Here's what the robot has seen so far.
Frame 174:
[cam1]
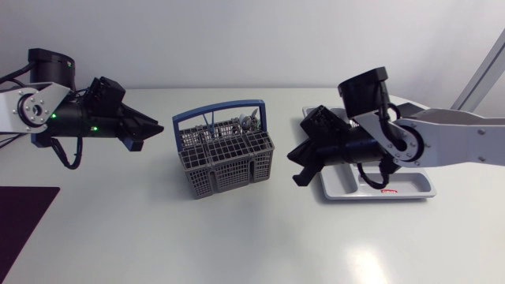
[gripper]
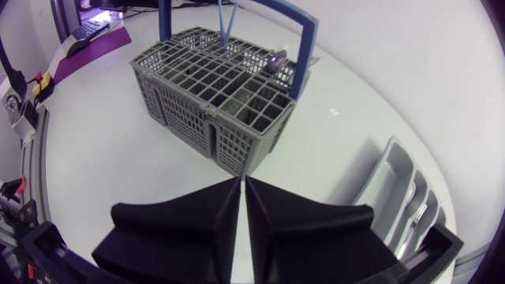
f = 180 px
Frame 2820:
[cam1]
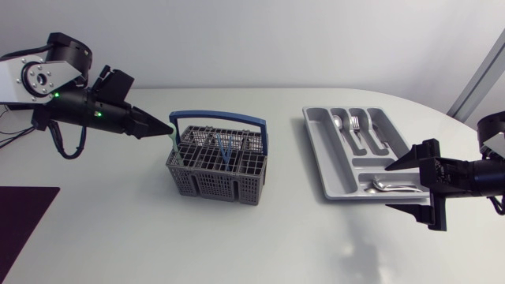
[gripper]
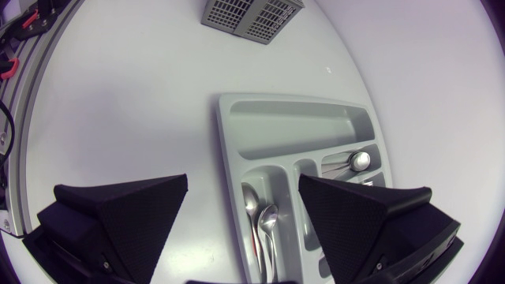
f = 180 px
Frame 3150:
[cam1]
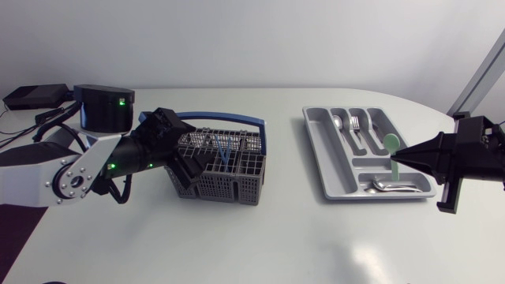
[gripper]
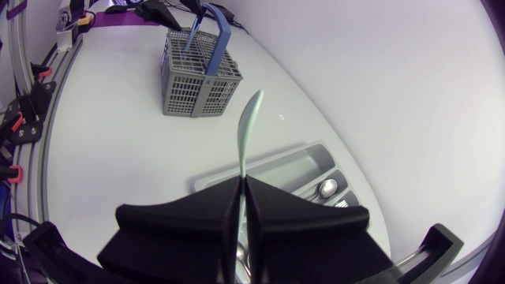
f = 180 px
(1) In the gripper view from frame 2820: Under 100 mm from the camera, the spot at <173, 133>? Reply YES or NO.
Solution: NO
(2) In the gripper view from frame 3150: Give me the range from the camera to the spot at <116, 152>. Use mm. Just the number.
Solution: 257
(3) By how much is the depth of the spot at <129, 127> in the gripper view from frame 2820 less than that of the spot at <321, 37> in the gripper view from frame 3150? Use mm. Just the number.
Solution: 482
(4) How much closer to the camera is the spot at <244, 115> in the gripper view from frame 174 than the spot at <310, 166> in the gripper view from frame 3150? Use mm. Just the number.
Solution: 280
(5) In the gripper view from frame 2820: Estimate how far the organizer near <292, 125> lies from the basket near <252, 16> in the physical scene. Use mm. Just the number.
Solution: 196
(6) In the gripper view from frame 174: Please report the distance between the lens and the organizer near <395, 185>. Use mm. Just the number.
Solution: 259
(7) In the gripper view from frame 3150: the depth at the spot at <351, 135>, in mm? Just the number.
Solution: 627
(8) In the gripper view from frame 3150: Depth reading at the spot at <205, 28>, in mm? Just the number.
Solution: 786
